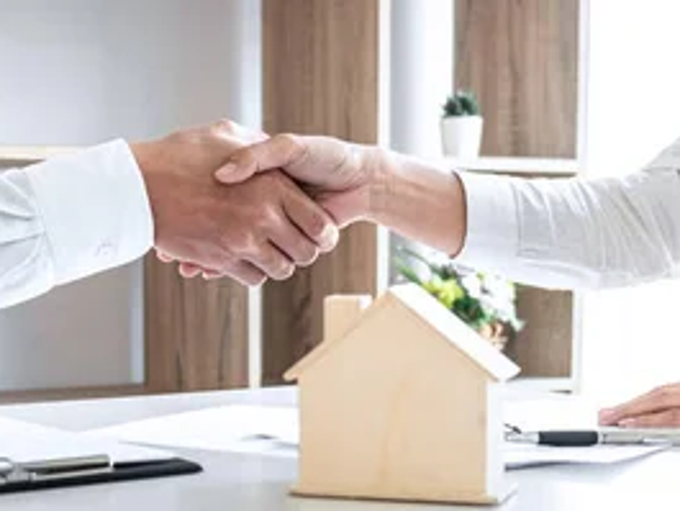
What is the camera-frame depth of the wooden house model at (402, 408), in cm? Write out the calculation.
Opposite edges: (286, 373), (518, 373)
Actual size across the line of sight ≈ 13.3 cm
Size in the image = 518 - 286 = 232 px
Focal length ≈ 1670 px
Distance = focal length × actual size / size in the image = 1670 × 13.3 / 232 = 95.7 cm
